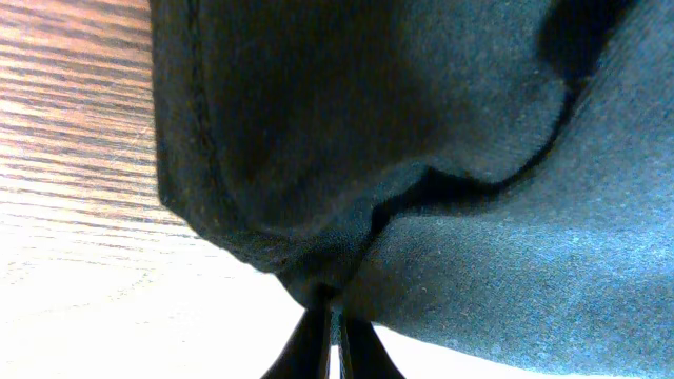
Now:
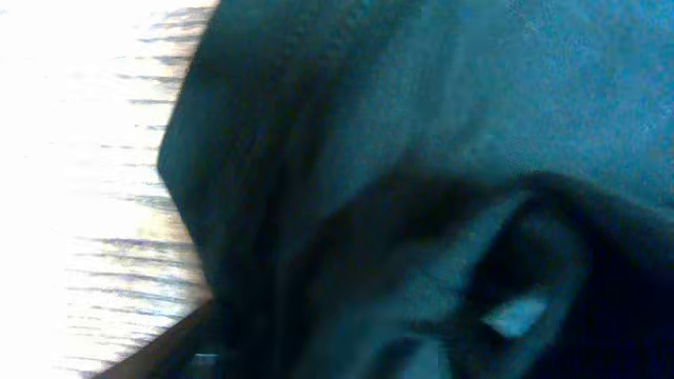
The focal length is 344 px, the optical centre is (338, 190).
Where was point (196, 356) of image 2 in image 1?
on the gripper
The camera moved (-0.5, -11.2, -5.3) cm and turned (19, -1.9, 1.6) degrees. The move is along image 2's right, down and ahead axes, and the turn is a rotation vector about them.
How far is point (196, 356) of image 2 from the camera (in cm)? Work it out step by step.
Same point in image 1: it moves with the camera, so can't triangulate
Estimated depth ~ 7.8 cm
